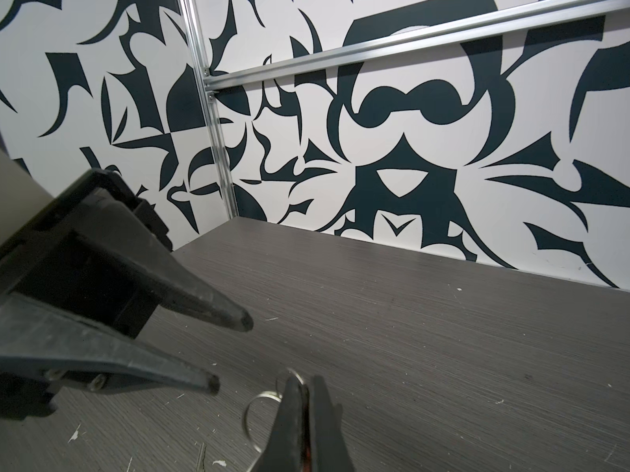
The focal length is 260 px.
distance camera to pixel 391,252: 64.2 cm
distance camera to pixel 366,373: 37.0 cm
distance camera to pixel 65,290: 10.6 cm
distance camera to pixel 126,225: 10.9 cm
distance camera to pixel 353,440: 30.1 cm
distance camera to pixel 252,68: 68.4 cm
